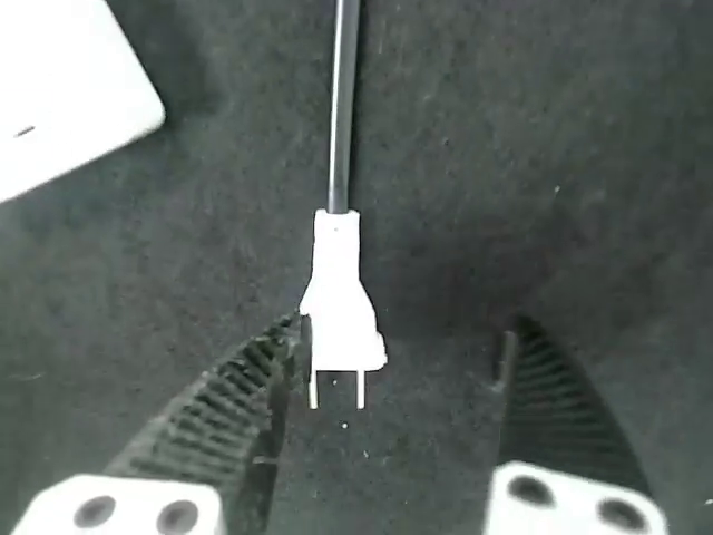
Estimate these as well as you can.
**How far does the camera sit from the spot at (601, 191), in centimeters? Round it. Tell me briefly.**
From the lens, the spot at (601, 191) is about 12 cm away.

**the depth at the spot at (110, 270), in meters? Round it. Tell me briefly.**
The camera is separated from the spot at (110, 270) by 0.13 m.

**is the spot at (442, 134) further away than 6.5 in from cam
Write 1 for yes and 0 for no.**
0

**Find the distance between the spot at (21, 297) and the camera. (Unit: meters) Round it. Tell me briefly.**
Measured from the camera, the spot at (21, 297) is 0.14 m away.

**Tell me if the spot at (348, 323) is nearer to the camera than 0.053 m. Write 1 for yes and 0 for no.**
0

